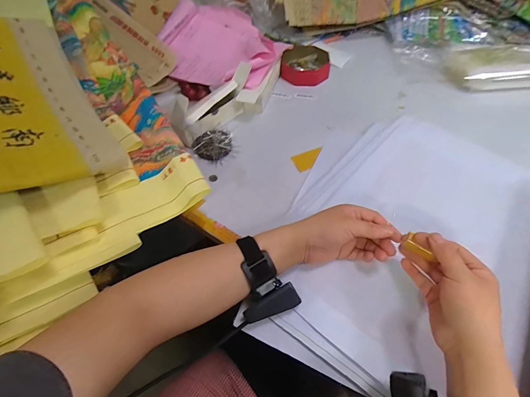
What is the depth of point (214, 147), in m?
0.559
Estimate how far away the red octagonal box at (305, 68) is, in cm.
70.4
